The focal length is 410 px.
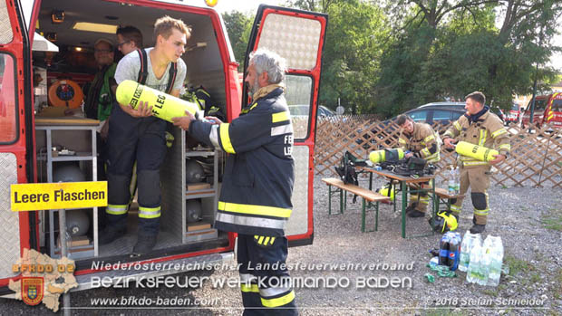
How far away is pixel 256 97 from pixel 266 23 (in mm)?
1092

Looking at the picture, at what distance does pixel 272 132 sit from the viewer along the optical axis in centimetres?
266

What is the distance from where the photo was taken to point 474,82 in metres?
19.2

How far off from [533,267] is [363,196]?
83.4 inches

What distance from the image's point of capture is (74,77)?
21.0ft

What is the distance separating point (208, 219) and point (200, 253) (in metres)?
0.51

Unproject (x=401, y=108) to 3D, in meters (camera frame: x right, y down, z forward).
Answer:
(6.76, -2.80, 23.09)

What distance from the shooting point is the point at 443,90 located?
2044 centimetres

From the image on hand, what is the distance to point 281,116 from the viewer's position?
8.76 feet

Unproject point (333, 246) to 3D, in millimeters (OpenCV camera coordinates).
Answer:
(678, 1155, 5340)

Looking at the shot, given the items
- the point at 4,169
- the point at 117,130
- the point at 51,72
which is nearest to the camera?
the point at 4,169

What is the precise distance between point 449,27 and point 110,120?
22.5 m

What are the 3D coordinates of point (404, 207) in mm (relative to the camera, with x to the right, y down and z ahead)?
(1682, 678, 5582)

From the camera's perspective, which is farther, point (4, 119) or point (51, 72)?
point (51, 72)

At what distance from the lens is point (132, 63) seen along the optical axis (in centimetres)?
312

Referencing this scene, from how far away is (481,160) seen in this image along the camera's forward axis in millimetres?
5512

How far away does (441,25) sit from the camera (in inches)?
864

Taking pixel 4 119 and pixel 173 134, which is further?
pixel 173 134

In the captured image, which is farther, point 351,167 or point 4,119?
point 351,167

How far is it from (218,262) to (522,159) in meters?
9.22

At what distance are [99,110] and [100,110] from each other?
0.02 meters

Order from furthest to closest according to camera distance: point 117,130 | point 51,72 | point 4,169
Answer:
point 51,72 > point 117,130 > point 4,169

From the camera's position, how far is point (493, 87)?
19578 millimetres
